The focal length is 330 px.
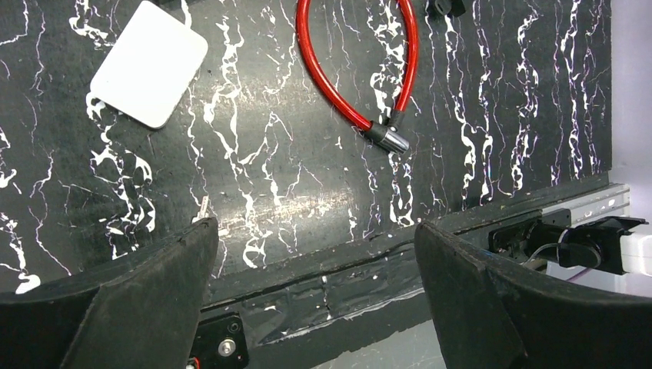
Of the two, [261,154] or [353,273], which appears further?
[353,273]

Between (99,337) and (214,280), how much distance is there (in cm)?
32.8

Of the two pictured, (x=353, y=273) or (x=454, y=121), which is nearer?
(x=353, y=273)

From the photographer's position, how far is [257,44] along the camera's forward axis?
0.374 metres

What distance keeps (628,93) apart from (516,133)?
29.6 cm

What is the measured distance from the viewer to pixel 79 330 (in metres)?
0.064

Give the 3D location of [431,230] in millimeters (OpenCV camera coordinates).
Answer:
(43, 17, 129)

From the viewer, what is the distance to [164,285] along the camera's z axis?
99mm

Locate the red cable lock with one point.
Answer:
[361, 73]

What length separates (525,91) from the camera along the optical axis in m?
0.547

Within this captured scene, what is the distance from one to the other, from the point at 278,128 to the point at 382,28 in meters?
0.195

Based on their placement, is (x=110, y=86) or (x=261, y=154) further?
(x=261, y=154)

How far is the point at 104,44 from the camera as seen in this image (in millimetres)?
319

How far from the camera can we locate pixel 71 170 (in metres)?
0.318

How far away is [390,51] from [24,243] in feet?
1.511

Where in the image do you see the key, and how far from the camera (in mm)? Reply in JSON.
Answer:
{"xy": [204, 206], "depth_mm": 368}

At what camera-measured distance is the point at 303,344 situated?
42.9 cm

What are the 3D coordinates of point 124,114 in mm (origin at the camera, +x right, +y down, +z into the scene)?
(-197, -74, 331)

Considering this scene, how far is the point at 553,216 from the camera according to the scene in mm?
594

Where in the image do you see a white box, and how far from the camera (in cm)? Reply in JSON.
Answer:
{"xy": [148, 63], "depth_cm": 31.5}
